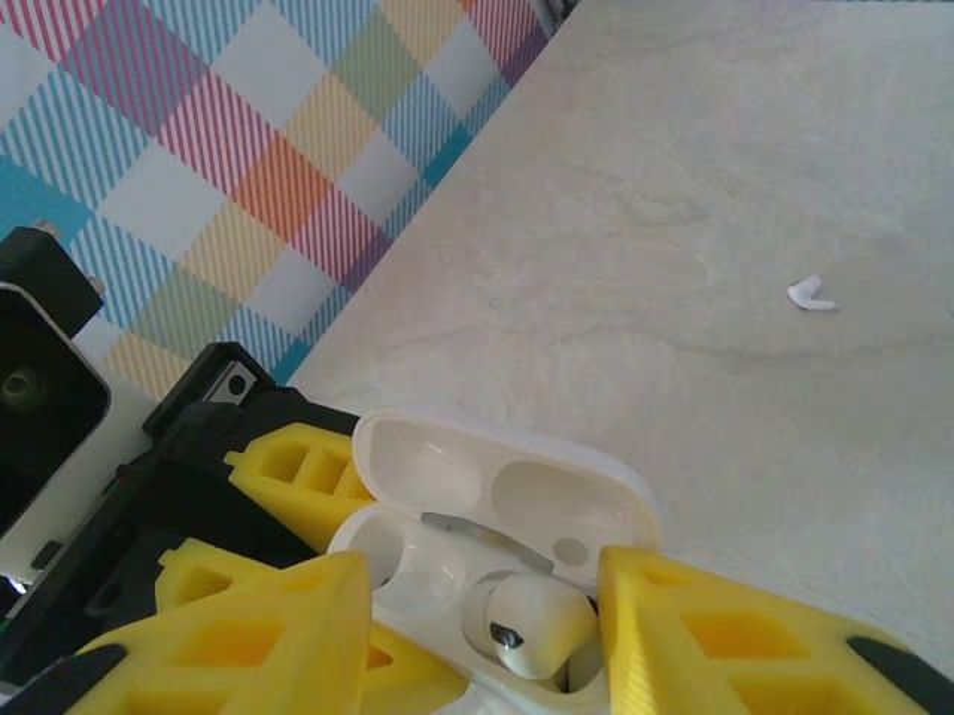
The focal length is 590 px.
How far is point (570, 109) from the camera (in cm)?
64.0
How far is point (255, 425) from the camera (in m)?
0.143
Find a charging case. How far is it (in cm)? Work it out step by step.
Pixel: (485, 499)
Edges: (450, 663), (527, 431)
Span in pixels = √((527 - 450)² + (663 - 431)²) = 244 px
Real span ≈ 4.1 cm
Distance from the camera = focal length × real span / span in pixels = 590 × 4.1 / 244 = 9.9 cm
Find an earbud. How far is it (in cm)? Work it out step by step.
Pixel: (538, 618)
Edges: (504, 578), (566, 661)
Span in pixels = √((566 - 504)² + (661 - 578)²) = 104 px
Real span ≈ 1.5 cm
Distance from the camera = focal length × real span / span in pixels = 590 × 1.5 / 104 = 8.5 cm
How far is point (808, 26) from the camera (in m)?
0.523
